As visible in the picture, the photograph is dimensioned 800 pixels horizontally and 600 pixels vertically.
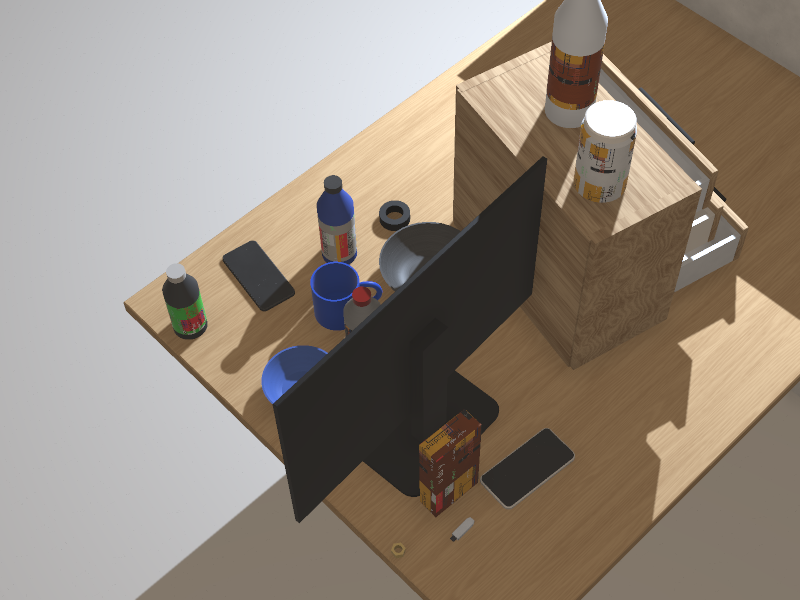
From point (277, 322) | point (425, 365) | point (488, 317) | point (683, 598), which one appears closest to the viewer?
point (425, 365)

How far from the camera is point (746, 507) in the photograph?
2.93 metres

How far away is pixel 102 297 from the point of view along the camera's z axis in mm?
3304

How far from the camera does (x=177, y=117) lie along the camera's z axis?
3.66 meters

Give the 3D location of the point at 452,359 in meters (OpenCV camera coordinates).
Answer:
(0.081, 0.092, 1.978)

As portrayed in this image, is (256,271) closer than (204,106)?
Yes

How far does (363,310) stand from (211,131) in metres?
1.76

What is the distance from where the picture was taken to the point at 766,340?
2124 millimetres

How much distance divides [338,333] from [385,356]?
38.9 cm

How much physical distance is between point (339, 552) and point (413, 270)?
36.53 inches

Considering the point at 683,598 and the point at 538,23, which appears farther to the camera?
the point at 683,598

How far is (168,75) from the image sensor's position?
3.76 meters

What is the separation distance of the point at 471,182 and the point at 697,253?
0.42m

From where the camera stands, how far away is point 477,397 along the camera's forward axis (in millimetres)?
2060

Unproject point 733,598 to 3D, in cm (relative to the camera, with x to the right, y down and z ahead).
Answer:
(73.2, 65.5, 280.6)

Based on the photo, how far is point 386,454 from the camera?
200.4 centimetres

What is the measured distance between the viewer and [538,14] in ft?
8.47
